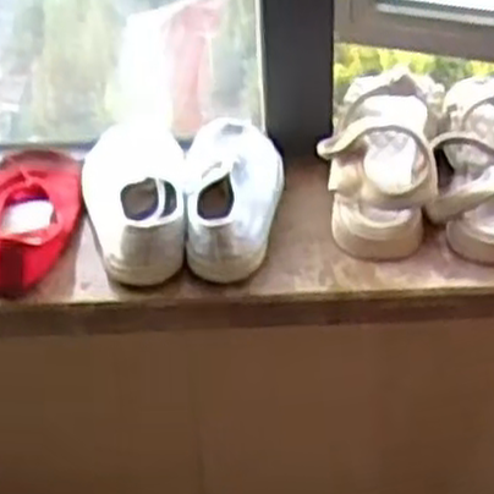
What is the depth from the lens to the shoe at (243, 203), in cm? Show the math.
Opposite edges: (233, 118), (233, 283)
Real size across the view ~ 13.1 cm
Size in the image = 283 - 118 = 165 px
Focal length ~ 930 px
Distance from the camera = focal length * real size / size in the image = 930 * 13.1 / 165 = 73.8 cm
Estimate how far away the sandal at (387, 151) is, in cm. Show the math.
Opposite edges: (388, 70), (376, 260)
Real size across the view ~ 15.5 cm
Size in the image = sqrt((388 - 376)**2 + (260 - 70)**2) = 190 px
Distance from the camera = focal length * real size / size in the image = 930 * 15.5 / 190 = 75.9 cm
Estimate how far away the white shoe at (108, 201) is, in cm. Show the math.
Opposite edges: (129, 123), (133, 286)
Real size across the view ~ 12.5 cm
Size in the image = sqrt((133 - 129)**2 + (286 - 123)**2) = 163 px
Distance from the camera = focal length * real size / size in the image = 930 * 12.5 / 163 = 71.3 cm
